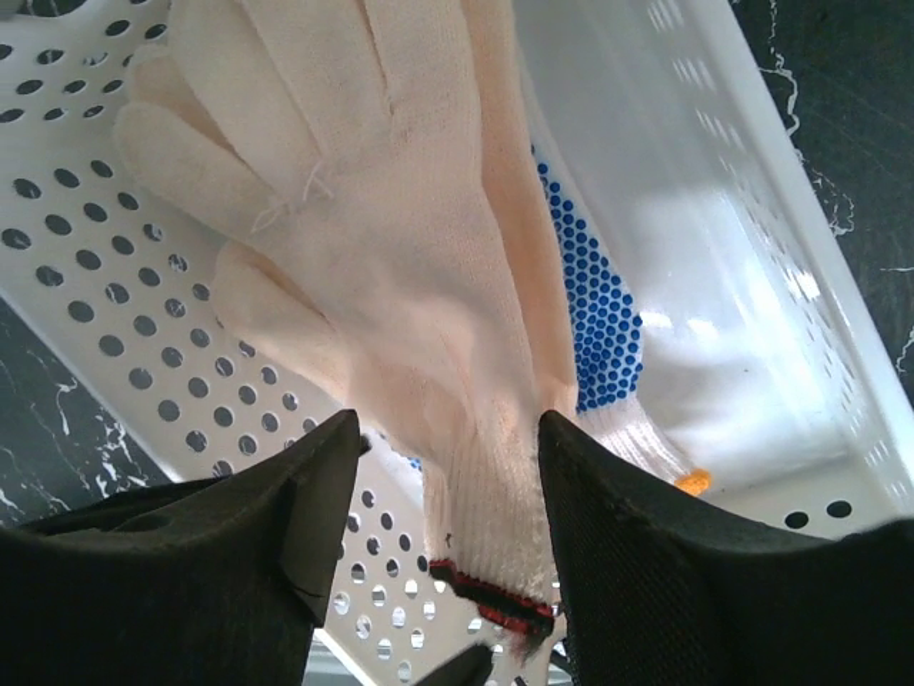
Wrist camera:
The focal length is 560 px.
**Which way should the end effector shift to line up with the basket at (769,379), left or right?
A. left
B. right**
B. right

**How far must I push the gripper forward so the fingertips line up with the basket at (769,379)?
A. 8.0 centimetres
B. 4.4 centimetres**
B. 4.4 centimetres

